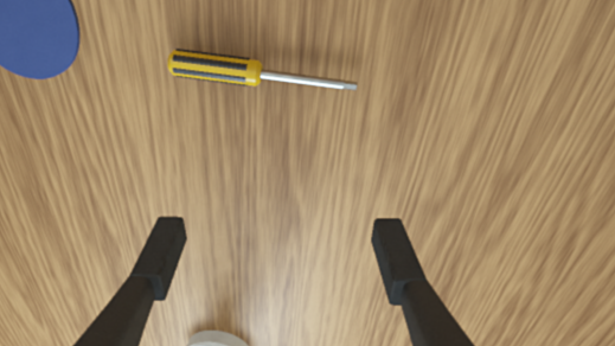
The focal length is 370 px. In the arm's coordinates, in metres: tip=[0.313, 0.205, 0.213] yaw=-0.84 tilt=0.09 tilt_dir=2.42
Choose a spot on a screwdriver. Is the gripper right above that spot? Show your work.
Screwdriver: at (238, 70)
Going straight down, the gripper lands at: (306, 67)
Gap right in the image ≈ -0.048 m
Gap up in the image ≈ 0.003 m
Image right, in the arm's axes = (cos(yaw), sin(yaw)) = (cos(-0.84), sin(-0.84)) = (0.667, -0.745)
Image up, in the arm's axes = (-sin(yaw), cos(yaw)) = (0.745, 0.667)
Move = gap right × image right + gap up × image up = -0.048 × (0.667, -0.745) + 0.003 × (0.745, 0.667) = (-0.030, 0.038) m
New position = tip + move = (0.313, 0.205) + (-0.030, 0.038) = (0.283, 0.243) m
Distance to move = √((-0.030)² + 0.038²) = 0.048 m
Lined up (within 0.02 m)? 0.048 ≥ 0.02, so no
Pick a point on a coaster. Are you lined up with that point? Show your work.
Coaster: at (20, 21)
Going straight down, the gripper lands at: (306, 67)
Gap right in the image ≈ -0.221 m
Gap up in the image ≈ 0.034 m
Image right, in the arm's axes = (cos(yaw), sin(yaw)) = (cos(-0.84), sin(-0.84)) = (0.667, -0.745)
Image up, in the arm's axes = (-sin(yaw), cos(yaw)) = (0.745, 0.667)
Move = gap right × image right + gap up × image up = -0.221 × (0.667, -0.745) + 0.034 × (0.745, 0.667) = (-0.122, 0.187) m
New position = tip + move = (0.313, 0.205) + (-0.122, 0.187) = (0.191, 0.392) m
Distance to move = √((-0.122)² + 0.187²) = 0.223 m
Lined up (within 0.02 m)? 0.223 ≥ 0.02, so no
